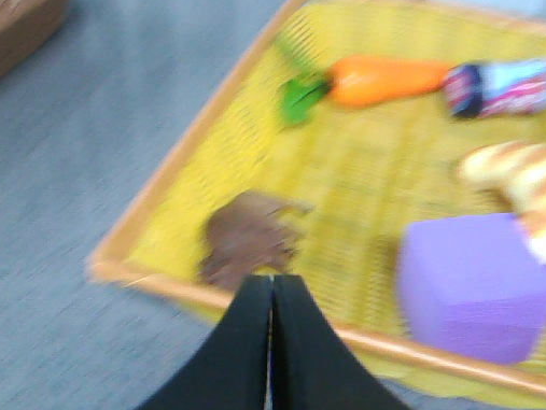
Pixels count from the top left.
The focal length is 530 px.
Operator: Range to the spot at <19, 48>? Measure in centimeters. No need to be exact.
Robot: 48 cm
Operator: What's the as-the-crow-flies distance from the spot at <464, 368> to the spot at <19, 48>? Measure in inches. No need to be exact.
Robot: 18 in
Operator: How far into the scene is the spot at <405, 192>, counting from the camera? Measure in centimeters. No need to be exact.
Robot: 40 cm
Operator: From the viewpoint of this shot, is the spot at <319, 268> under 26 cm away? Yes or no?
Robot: No
